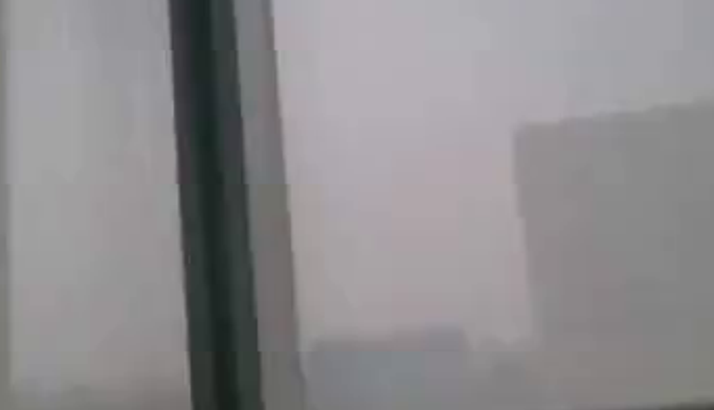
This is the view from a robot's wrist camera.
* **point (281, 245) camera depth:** 95.0 centimetres
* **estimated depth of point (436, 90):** 96.7 centimetres
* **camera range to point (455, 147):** 94.4 centimetres
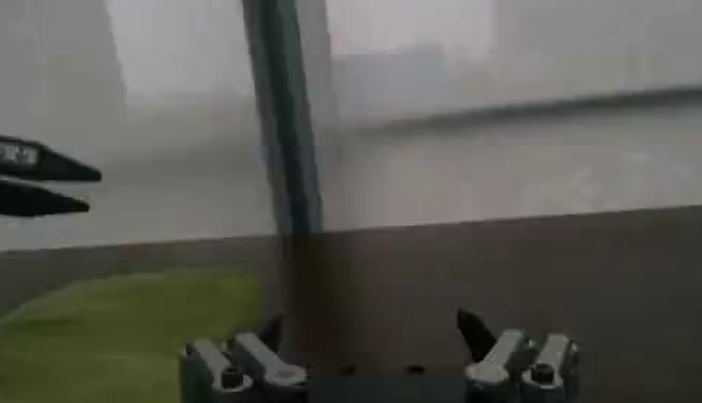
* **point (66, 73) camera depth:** 94.4 centimetres
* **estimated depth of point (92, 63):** 93.1 centimetres
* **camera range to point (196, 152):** 94.6 centimetres
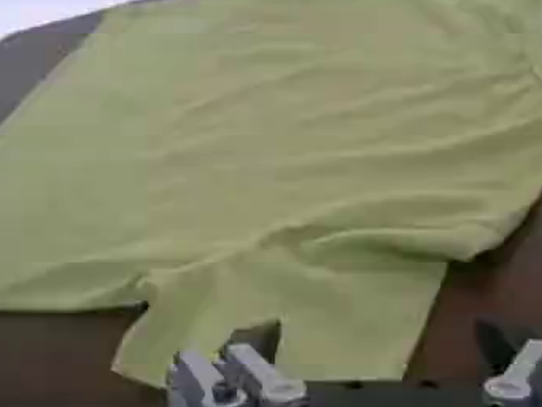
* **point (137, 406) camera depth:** 27.9 centimetres
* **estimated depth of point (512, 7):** 38.2 centimetres
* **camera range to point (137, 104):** 53.7 centimetres
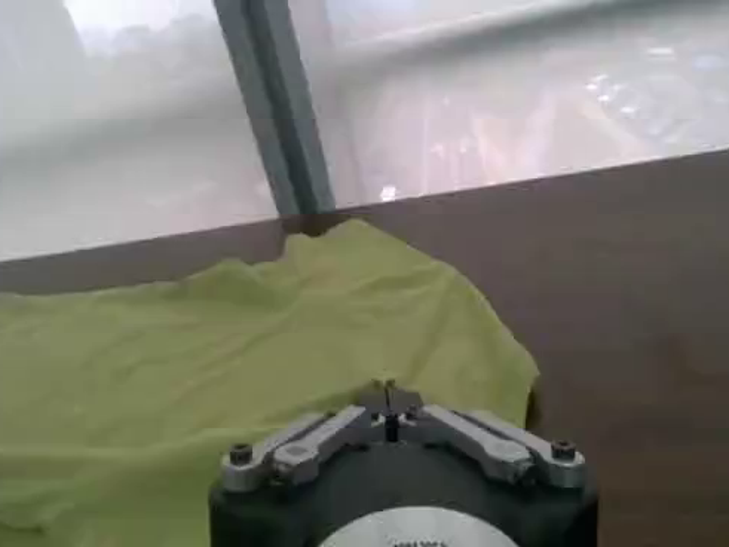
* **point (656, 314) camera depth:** 31.2 centimetres
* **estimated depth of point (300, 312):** 40.6 centimetres
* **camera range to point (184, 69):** 71.5 centimetres
